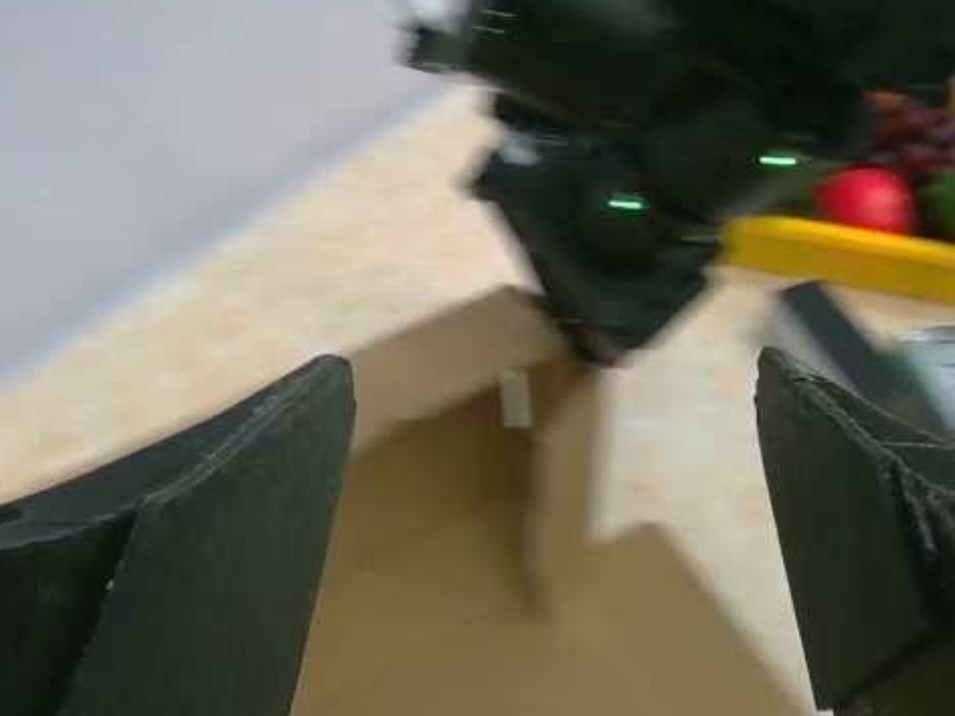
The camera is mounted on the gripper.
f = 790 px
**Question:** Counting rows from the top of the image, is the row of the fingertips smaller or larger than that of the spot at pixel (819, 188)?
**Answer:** larger

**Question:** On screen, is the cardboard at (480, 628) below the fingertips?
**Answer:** yes

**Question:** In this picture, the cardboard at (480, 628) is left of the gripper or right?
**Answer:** left

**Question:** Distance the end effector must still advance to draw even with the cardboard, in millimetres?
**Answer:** 50 millimetres

